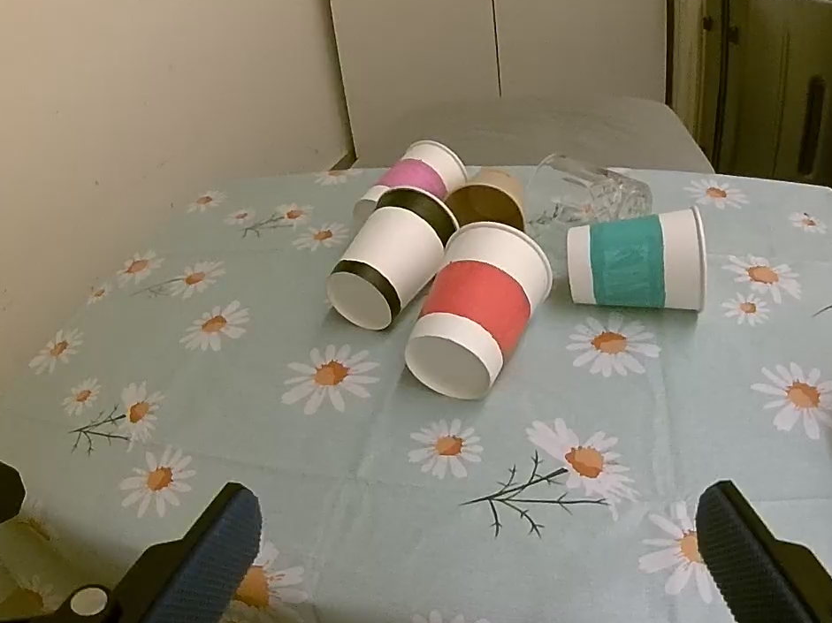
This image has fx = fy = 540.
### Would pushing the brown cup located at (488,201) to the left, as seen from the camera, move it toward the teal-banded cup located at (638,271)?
No

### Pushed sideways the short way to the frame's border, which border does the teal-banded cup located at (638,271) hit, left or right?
Right

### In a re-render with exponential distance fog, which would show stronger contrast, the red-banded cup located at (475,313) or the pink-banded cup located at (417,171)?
The red-banded cup

